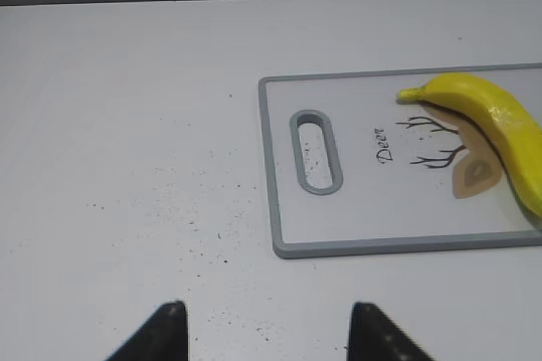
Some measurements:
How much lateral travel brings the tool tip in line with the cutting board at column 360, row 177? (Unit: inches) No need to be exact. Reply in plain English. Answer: The side-to-side move that centers the gripper on the cutting board at column 360, row 177 is 3in right.
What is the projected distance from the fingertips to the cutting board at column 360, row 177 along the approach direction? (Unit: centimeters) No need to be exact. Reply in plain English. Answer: Counting only the direction the gripper points, the cutting board at column 360, row 177 is ahead of the jaw tips by 31cm.
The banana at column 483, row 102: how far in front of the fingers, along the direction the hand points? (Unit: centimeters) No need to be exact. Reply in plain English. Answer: Measured along the approach axis, the fingertips are short of the banana at column 483, row 102 by 35cm.
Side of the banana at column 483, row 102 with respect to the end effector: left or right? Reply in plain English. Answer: To line up with the banana at column 483, row 102, the gripper must shift right.
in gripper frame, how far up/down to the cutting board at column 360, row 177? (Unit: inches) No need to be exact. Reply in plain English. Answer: The up/down move of the end effector in its own frame that lines it up with the cutting board at column 360, row 177 is 2in down.
